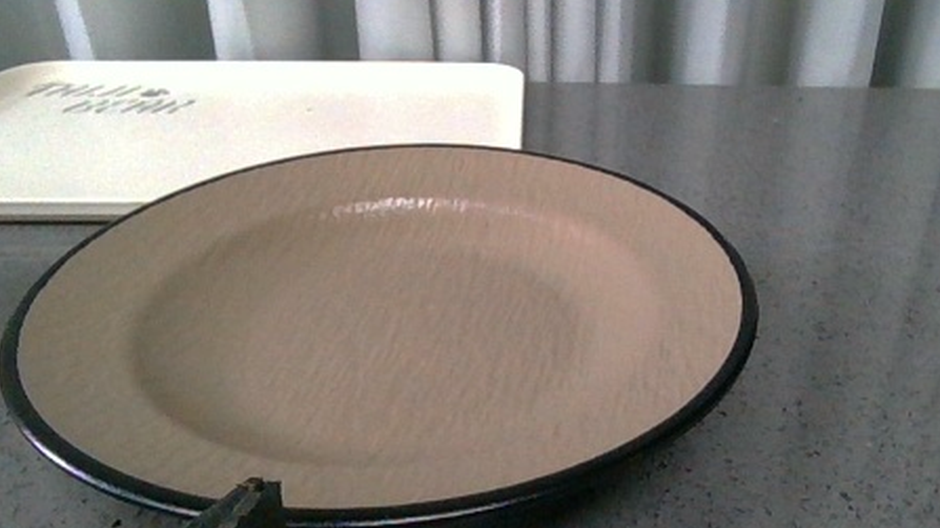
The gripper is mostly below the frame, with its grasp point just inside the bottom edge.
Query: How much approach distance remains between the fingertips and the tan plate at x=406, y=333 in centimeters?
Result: 17.7 cm
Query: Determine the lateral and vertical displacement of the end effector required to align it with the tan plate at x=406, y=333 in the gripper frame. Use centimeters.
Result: 5.4 cm to the left, then 8.3 cm down
